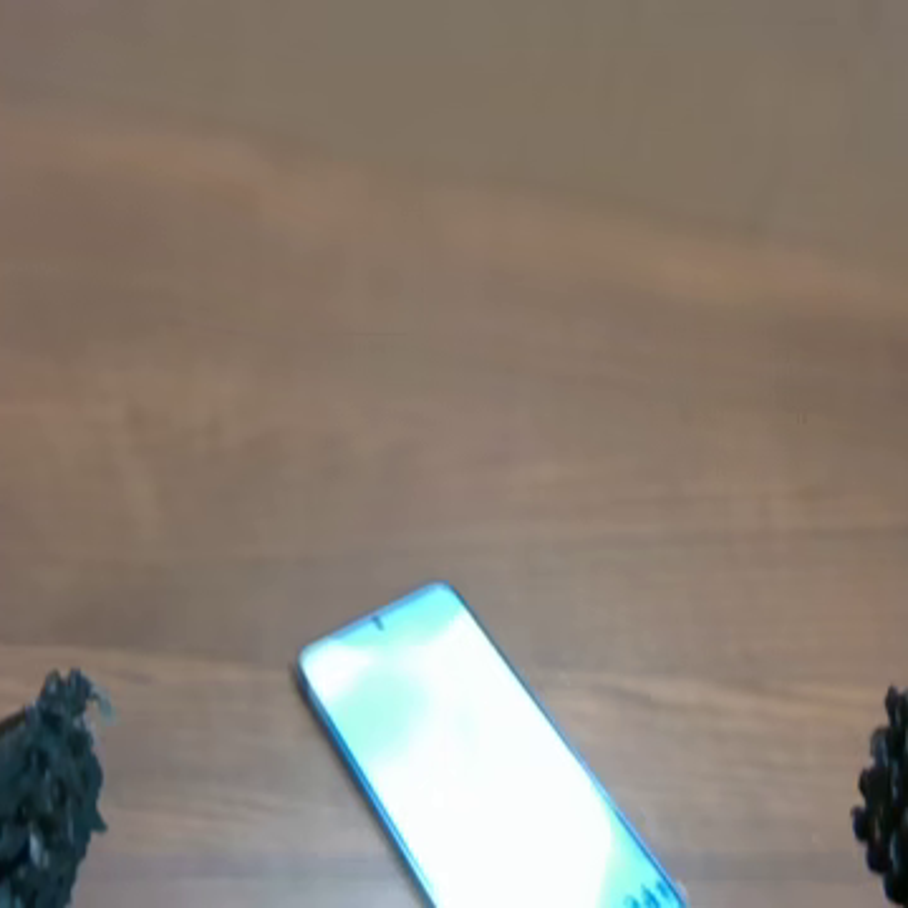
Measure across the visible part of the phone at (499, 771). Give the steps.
Actual span ~ 7.4 cm
Edge pixels: (399, 847), (556, 729)
Span in pixels = sqrt((556 - 399)**2 + (847 - 729)**2) = 196 px
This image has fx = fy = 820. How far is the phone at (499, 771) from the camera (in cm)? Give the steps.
Depth = focal length * actual span / span in pixels = 820 * 7.4 / 196 = 31.0 cm
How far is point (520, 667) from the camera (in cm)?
34.2
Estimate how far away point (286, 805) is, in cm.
28.5
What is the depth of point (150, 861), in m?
0.265
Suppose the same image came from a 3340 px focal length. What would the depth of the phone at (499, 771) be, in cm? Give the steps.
Depth = focal length * actual span / span in pixels = 3340 * 7.4 / 196 = 126.1 cm
